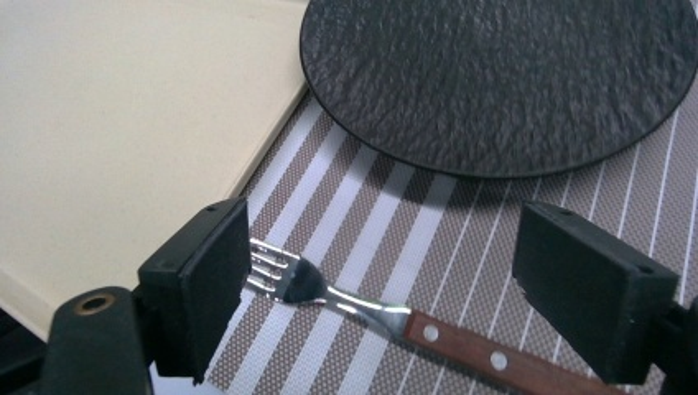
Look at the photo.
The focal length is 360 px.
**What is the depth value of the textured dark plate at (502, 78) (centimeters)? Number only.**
19.8

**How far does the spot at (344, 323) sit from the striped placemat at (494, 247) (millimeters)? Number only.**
79

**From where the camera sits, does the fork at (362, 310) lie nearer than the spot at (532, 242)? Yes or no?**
No.

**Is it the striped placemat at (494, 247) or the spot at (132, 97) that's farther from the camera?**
spot at (132, 97)

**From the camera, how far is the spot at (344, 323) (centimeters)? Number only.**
16.5

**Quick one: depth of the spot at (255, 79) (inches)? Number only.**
9.4

